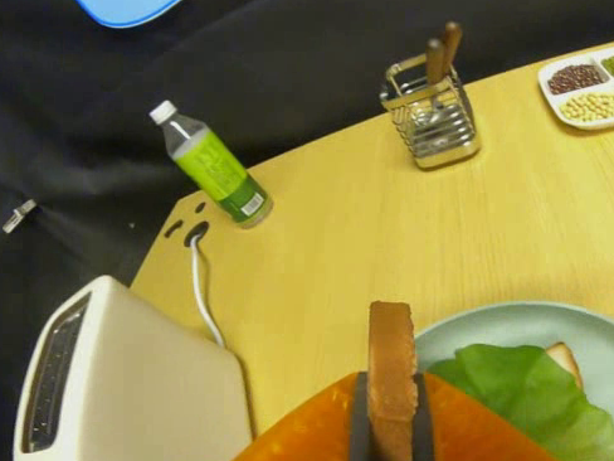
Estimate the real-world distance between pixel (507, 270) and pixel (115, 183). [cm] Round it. 83
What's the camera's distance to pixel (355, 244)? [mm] 388
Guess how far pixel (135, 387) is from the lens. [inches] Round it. 8
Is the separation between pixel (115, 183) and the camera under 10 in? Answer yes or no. No
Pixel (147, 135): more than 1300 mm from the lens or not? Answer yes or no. No
